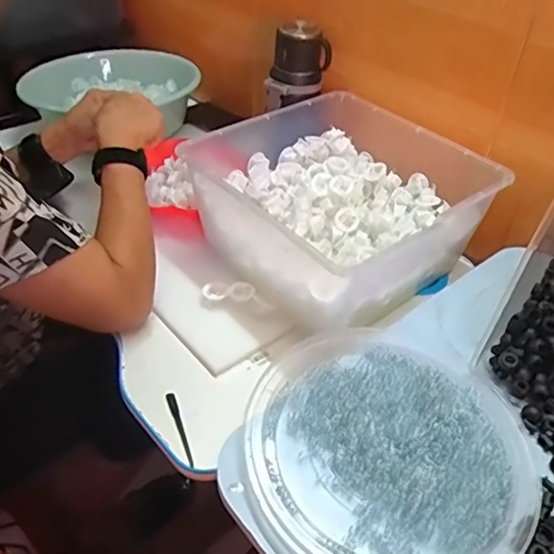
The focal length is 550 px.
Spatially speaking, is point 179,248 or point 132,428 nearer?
point 179,248

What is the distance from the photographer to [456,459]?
0.450 metres

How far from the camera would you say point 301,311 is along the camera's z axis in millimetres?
634

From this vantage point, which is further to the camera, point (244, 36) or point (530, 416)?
point (244, 36)

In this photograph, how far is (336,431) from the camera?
0.461 m

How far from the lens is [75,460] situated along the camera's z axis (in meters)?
0.925

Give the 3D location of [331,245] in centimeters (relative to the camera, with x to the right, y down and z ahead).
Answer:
(7.5, -4.3, 75.0)

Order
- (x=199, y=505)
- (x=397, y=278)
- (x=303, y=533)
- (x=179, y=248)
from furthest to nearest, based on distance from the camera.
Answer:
(x=199, y=505) > (x=179, y=248) > (x=397, y=278) > (x=303, y=533)

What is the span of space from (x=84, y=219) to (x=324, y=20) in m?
0.495

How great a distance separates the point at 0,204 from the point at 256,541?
36.8cm

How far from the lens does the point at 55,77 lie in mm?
979

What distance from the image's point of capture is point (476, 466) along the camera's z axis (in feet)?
1.473

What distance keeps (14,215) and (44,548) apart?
0.680 m

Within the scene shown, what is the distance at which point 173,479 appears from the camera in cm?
119.7

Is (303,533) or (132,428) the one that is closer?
(303,533)

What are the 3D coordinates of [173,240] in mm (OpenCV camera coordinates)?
(-144, -50, 762)

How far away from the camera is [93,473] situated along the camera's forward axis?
94.3cm

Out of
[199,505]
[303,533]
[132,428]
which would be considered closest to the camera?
[303,533]

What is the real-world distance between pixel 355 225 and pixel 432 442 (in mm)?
362

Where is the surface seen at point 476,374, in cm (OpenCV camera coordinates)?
(19.0, 9.3, 52.1)

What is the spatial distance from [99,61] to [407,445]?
35.58 inches

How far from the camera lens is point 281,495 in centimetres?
42.7

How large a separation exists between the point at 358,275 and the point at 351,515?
23.0 cm
